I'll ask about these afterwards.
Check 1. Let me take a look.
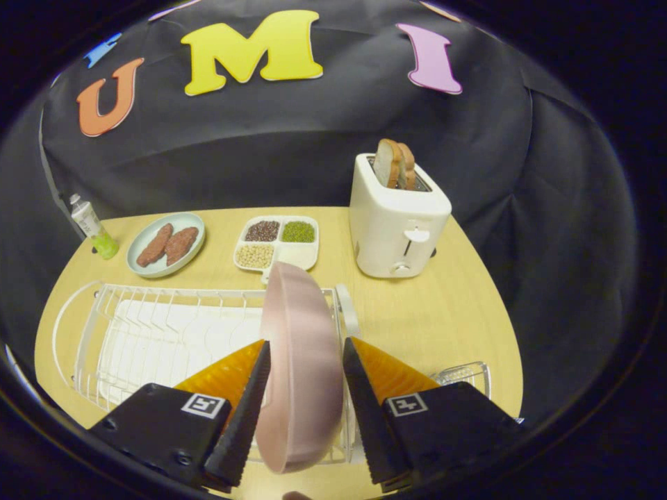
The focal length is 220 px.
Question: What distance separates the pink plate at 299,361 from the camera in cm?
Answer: 10 cm.

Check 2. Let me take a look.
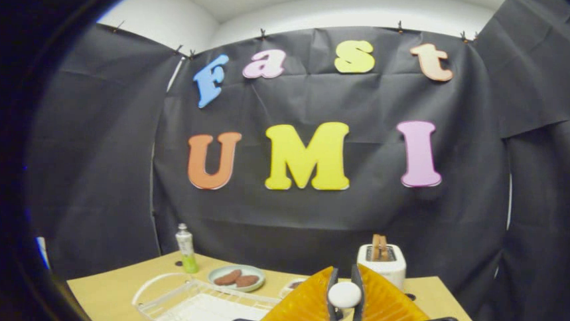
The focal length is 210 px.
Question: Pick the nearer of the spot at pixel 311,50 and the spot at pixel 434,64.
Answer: The spot at pixel 434,64.

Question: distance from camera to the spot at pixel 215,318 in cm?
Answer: 36 cm.

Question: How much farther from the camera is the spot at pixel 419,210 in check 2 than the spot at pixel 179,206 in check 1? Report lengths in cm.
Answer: 10 cm.

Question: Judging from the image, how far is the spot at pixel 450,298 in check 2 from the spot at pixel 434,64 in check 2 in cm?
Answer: 113 cm.

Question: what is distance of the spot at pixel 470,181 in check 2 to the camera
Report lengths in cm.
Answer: 62 cm.

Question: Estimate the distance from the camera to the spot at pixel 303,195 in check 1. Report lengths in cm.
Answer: 62 cm.

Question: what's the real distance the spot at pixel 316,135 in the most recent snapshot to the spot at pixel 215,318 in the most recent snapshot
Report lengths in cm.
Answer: 81 cm.

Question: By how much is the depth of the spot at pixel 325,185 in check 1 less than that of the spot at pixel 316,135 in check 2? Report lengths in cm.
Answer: 27 cm.

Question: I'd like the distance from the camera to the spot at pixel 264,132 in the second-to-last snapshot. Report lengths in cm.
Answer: 46 cm.

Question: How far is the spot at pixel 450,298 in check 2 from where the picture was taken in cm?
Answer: 34 cm.

